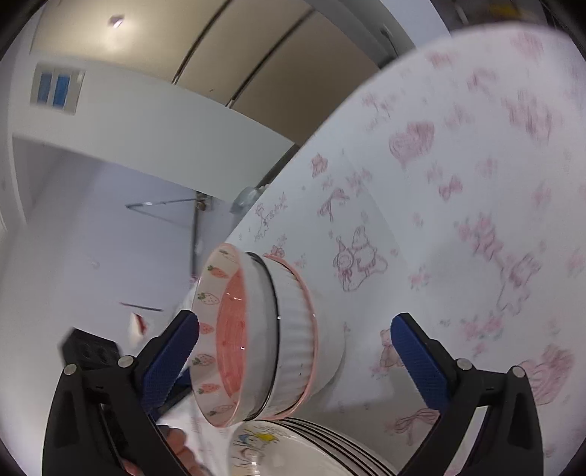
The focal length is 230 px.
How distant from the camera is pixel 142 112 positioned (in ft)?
3.523

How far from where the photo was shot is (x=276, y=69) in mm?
680

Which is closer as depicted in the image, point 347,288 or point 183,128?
point 347,288

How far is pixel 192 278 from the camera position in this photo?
2.539 metres

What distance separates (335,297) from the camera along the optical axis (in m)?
0.181

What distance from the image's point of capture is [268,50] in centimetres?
61.8

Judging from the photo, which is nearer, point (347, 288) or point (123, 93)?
point (347, 288)

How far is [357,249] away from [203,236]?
9.177 ft

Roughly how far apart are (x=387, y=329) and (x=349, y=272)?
0.180 ft

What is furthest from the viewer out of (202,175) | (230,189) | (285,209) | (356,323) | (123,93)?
(230,189)

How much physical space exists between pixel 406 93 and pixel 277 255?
21.9cm

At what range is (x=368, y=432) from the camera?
0.117 metres

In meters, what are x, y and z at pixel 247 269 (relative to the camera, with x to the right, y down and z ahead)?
(-0.023, 0.016, 0.114)

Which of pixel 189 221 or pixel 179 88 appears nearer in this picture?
pixel 179 88

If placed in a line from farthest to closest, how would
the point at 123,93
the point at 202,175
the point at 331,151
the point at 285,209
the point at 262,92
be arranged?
the point at 202,175 → the point at 123,93 → the point at 262,92 → the point at 285,209 → the point at 331,151

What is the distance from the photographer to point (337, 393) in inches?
5.87

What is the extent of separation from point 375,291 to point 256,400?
0.108 meters

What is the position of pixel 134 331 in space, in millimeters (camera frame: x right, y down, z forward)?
(-524, 301, 583)

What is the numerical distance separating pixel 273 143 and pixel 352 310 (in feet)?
5.167

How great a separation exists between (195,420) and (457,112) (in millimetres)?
592

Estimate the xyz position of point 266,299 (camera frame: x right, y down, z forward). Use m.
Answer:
(-0.013, 0.029, 0.107)

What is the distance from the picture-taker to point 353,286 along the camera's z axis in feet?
0.562

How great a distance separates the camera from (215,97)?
734 millimetres
